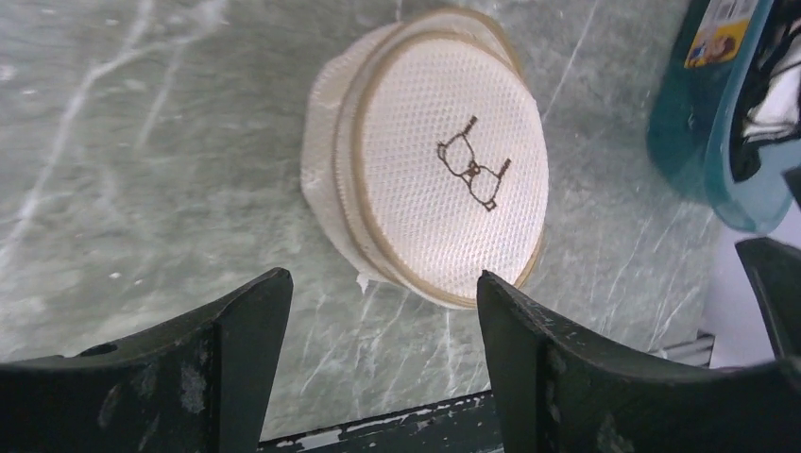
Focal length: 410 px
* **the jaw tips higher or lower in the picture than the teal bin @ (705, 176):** Lower.
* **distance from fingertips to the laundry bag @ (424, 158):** 99 millimetres.
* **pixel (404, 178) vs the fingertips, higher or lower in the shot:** Higher.
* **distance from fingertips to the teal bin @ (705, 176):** 393 millimetres.
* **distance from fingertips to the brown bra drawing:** 126 millimetres.
